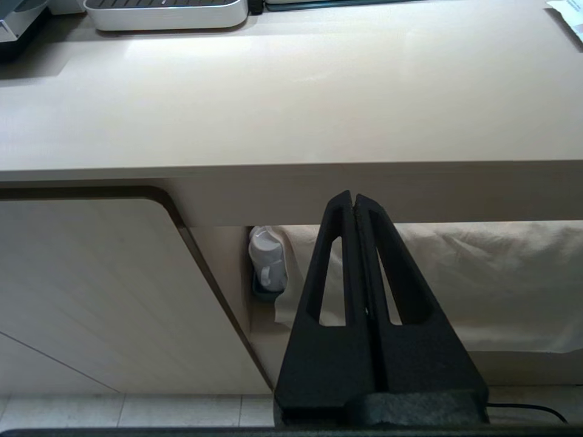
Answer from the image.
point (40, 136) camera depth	39.1cm.
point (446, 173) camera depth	34.2cm.
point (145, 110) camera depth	40.3cm.
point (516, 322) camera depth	71.2cm.
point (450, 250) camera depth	66.4cm.
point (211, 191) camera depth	38.1cm.
